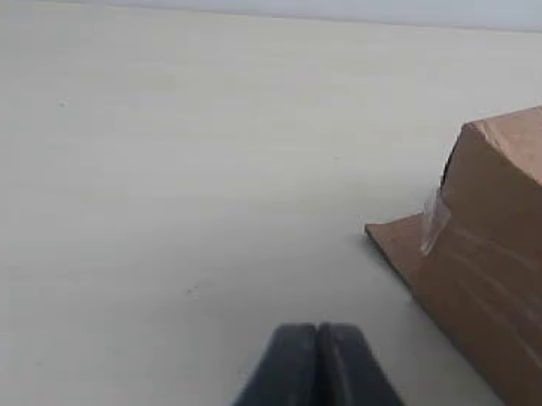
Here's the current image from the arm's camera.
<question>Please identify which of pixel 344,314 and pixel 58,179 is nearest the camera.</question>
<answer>Pixel 344,314.</answer>
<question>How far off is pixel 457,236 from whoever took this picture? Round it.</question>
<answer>Around 13 inches.</answer>
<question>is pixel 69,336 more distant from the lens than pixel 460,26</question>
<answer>Nope.</answer>
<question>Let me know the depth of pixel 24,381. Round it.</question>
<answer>Around 13 inches.</answer>
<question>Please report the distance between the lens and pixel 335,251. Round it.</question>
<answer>Around 16 inches.</answer>
